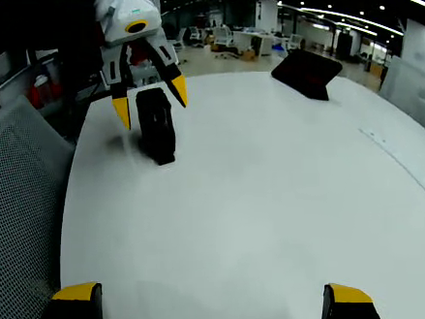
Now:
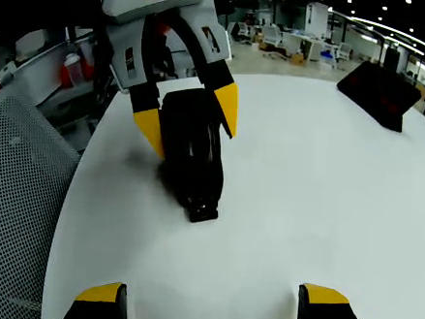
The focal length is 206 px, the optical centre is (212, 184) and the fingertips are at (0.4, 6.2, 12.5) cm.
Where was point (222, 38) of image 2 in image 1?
[171, 51]
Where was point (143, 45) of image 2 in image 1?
[120, 59]
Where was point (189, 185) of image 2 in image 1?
[155, 143]
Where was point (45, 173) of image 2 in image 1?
[48, 165]
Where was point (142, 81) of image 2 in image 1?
[118, 81]
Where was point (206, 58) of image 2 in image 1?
[164, 63]
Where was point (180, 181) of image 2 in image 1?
[149, 140]
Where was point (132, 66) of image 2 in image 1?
[113, 72]
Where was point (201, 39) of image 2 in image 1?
[160, 52]
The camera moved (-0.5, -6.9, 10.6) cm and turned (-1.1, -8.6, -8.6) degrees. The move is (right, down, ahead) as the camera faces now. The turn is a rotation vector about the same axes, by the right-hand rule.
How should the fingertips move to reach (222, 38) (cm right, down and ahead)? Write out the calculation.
Match in image 1: (171, 51)
Lens distortion: too large to triangulate
Estimated depth ≈ 13.7 cm
Right of the camera ≈ 0.8 cm
Down from the camera ≈ -12.0 cm
Offset = (right, down, depth) - fingertips = (0.8, -12.0, 13.7) - (0.4, 6.2, 12.5) = (0.4, -18.2, 1.2) cm
Would closing now pinch that exact spot? no
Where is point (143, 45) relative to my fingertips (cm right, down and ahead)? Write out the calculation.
Match in image 1: (120, 59)
Lens distortion: too large to triangulate
Estimated depth ≈ 13.2 cm
Right of the camera ≈ -5.6 cm
Down from the camera ≈ -11.3 cm
Offset = (right, down, depth) - fingertips = (-5.6, -11.3, 13.2) - (0.4, 6.2, 12.5) = (-6.0, -17.5, 0.7) cm
Would closing now pinch that exact spot? no
